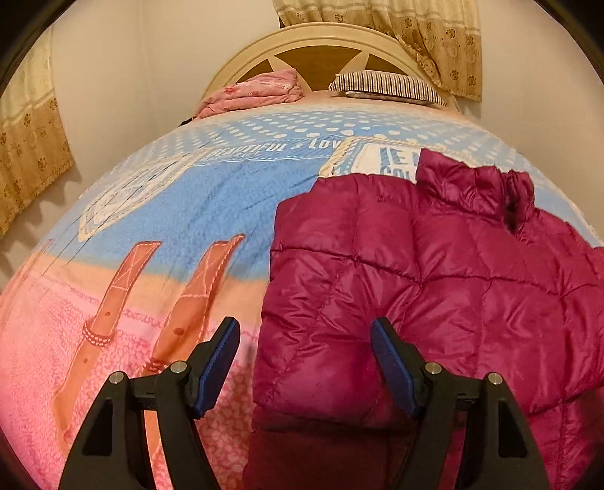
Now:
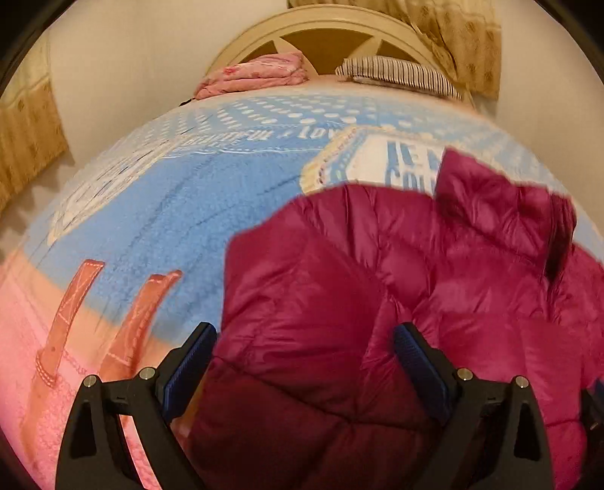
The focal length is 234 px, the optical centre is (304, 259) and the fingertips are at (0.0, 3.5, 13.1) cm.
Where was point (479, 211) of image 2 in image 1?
[447, 189]
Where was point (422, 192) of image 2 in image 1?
[404, 179]
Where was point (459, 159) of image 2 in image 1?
[431, 155]
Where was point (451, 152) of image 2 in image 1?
[425, 151]
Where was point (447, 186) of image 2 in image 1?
[424, 174]
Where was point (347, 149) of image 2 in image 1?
[349, 155]
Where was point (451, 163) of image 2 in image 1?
[426, 159]
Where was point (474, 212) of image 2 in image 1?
[443, 189]
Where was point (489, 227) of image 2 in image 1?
[454, 198]
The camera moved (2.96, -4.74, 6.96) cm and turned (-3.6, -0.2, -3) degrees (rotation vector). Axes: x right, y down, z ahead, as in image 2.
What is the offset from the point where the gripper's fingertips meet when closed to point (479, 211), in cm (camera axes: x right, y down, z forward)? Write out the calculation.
Same point in image 1: (447, 189)
Lens distortion: too large to triangulate
Depth by eye ≈ 14.1 cm
Right of the camera ≈ 13.6 cm
Down from the camera ≈ -3.7 cm
Offset = (right, down, depth) - fingertips = (13.6, -3.7, 14.1) - (0.0, 3.5, 13.1) = (13.6, -7.2, 1.0) cm
Between the fingers? no
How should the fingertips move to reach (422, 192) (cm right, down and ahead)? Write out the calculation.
Same point in image 1: (404, 179)
Lens distortion: too large to triangulate
Depth by eye ≈ 16.0 cm
Right of the camera ≈ 9.1 cm
Down from the camera ≈ -5.2 cm
Offset = (right, down, depth) - fingertips = (9.1, -5.2, 16.0) - (0.0, 3.5, 13.1) = (9.1, -8.7, 2.9) cm
Between the fingers? no
